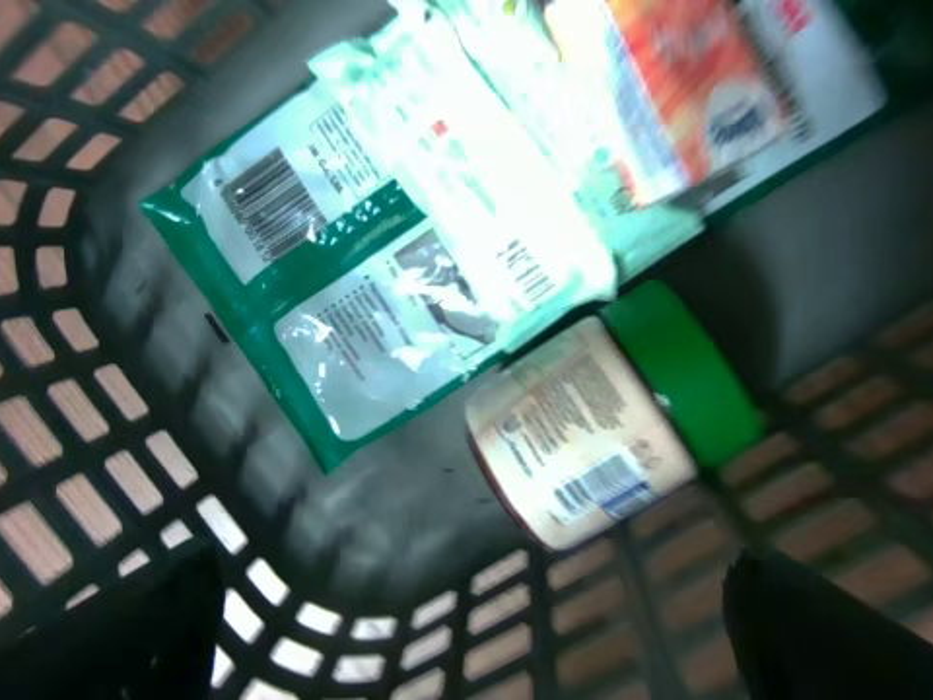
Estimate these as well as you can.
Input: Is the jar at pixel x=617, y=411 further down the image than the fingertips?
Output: No.
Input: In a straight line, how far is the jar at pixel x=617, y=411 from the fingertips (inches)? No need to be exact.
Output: The fingertips are 5 inches from the jar at pixel x=617, y=411.
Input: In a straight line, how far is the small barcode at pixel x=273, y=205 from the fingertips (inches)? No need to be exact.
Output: The fingertips are 8 inches from the small barcode at pixel x=273, y=205.
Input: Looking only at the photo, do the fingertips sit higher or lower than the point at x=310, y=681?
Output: The fingertips are higher in the photo.
